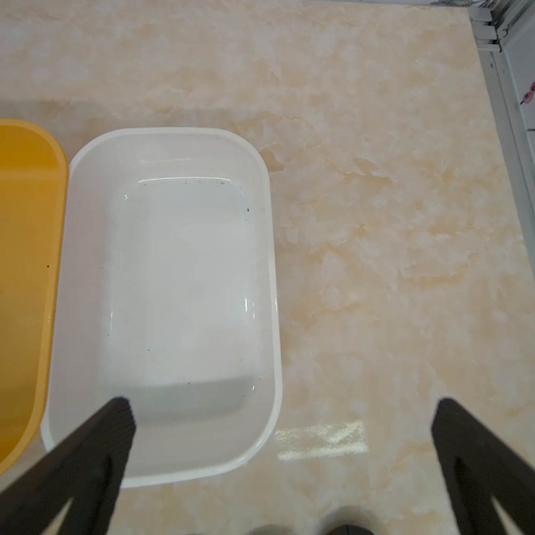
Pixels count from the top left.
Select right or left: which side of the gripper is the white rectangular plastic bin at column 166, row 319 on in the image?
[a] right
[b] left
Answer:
[b] left
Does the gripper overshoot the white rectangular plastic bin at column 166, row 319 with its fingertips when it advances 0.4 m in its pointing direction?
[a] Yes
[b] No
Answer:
[a] Yes
